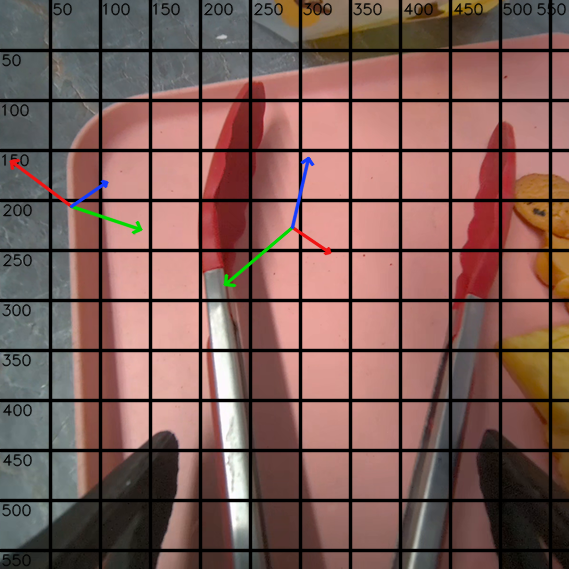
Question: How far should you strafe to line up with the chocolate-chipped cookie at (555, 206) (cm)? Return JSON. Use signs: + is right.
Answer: {"right_cm": 10}

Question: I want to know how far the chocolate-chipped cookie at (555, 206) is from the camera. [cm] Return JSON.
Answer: {"answer_cm": 15}

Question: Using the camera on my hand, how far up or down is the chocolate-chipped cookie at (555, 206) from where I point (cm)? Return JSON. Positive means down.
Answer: {"down_cm": -5}

